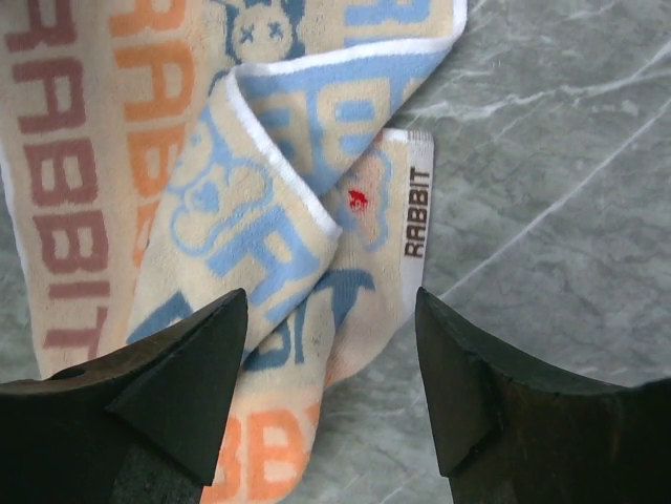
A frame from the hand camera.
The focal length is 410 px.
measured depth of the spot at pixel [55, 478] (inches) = 2.2
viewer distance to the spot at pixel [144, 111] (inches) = 8.3
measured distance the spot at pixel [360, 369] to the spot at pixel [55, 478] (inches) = 6.7
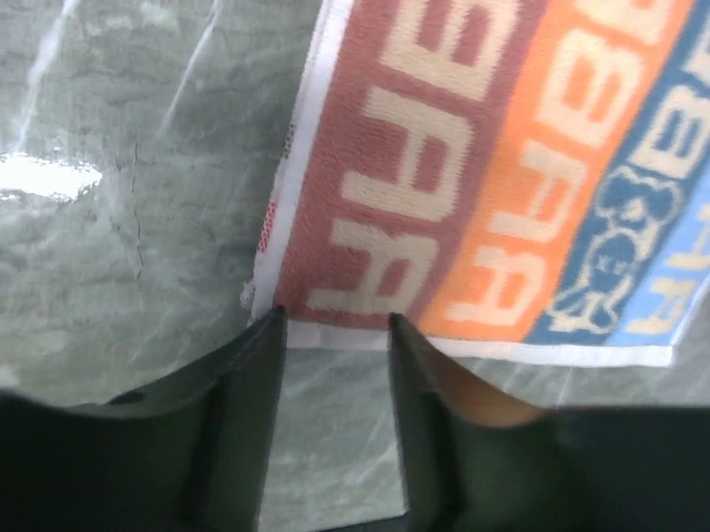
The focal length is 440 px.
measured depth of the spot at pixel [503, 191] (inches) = 6.3
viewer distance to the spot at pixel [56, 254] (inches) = 5.0
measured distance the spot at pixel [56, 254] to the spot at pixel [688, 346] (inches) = 13.9
